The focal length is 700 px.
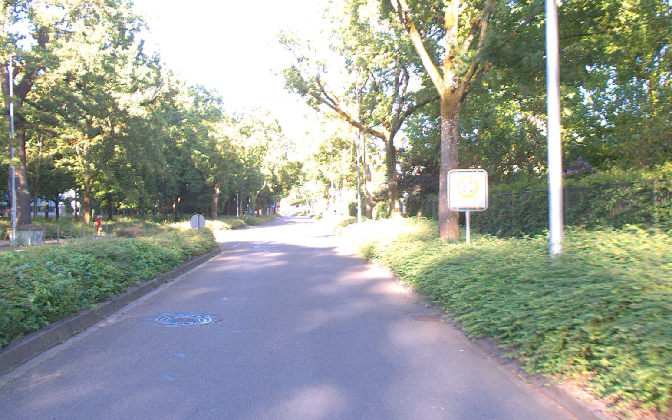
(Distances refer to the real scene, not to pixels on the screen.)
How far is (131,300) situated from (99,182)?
44917 mm

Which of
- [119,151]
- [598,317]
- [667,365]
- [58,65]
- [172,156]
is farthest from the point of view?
[172,156]

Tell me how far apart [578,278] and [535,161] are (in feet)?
84.1

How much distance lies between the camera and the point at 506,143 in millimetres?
33009

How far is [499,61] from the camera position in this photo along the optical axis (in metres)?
14.8

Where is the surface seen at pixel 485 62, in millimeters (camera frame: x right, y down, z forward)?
(3240, -3030, 15070)

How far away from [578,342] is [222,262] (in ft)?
54.9

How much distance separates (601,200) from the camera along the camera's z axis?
58.5 feet

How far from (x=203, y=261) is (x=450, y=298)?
1173 centimetres

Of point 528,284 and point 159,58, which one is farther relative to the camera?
point 159,58

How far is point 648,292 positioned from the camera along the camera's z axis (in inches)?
215

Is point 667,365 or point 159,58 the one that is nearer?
point 667,365

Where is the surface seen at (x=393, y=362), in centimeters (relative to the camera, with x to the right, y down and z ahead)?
(59, 149, 717)

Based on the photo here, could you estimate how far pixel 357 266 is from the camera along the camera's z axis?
19.9 metres

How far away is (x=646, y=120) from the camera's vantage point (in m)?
23.9

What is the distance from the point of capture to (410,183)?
46260 millimetres

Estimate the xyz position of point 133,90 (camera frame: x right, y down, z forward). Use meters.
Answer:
(-12.02, -6.74, 41.85)

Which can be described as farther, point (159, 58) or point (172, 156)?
point (172, 156)

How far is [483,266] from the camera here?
8744 millimetres

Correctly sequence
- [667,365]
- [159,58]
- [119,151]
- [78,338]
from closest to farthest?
[667,365], [78,338], [159,58], [119,151]

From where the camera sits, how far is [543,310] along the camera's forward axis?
659 centimetres

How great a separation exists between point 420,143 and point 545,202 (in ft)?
67.9

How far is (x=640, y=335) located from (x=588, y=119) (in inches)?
1111
